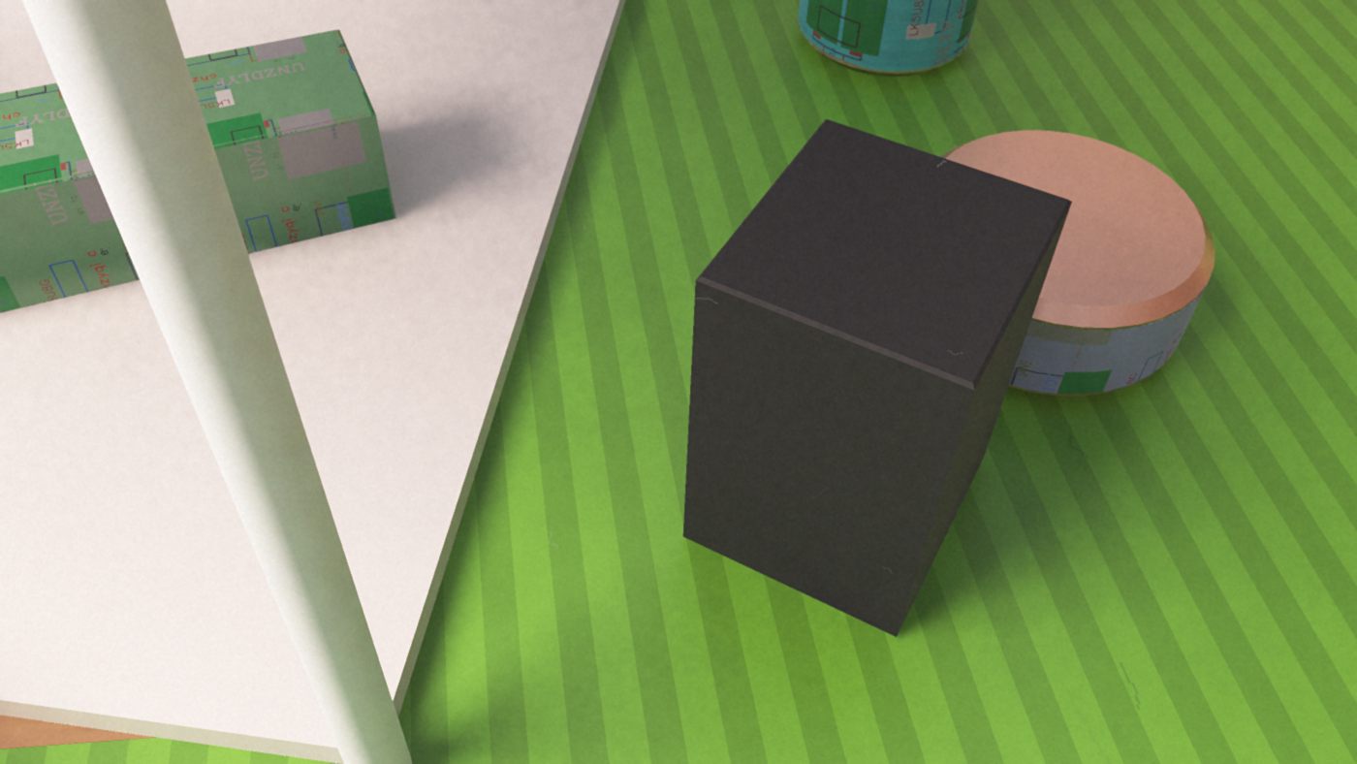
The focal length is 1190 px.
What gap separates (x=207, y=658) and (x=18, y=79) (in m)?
0.255

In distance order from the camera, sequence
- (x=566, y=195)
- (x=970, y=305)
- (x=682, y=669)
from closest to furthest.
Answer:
(x=970, y=305) → (x=682, y=669) → (x=566, y=195)

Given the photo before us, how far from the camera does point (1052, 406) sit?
33.3cm

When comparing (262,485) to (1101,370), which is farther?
(1101,370)

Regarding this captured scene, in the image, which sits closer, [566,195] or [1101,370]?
[1101,370]

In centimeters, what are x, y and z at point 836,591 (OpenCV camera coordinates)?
(3.7, 5.0, 28.1)

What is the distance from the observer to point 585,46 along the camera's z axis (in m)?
0.435

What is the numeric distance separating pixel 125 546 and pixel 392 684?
78 mm

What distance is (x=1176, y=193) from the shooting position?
1.124 feet

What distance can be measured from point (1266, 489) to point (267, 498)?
0.849ft

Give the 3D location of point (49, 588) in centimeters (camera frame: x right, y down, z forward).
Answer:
(-14.6, 4.8, 27.6)

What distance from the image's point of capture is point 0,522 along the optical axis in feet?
0.944

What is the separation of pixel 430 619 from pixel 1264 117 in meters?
0.344

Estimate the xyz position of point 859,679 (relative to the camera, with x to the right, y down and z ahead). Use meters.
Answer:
(0.042, 0.069, 0.274)

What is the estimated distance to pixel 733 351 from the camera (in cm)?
24.2

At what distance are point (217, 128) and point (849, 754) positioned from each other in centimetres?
23.6

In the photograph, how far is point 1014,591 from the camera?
29.1 cm

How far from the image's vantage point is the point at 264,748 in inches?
10.11

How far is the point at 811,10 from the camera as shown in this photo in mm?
439

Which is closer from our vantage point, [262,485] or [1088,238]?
[262,485]

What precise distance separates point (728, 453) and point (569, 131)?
0.571ft

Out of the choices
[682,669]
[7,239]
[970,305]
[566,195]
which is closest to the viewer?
[970,305]

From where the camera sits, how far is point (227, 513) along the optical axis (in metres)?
0.291
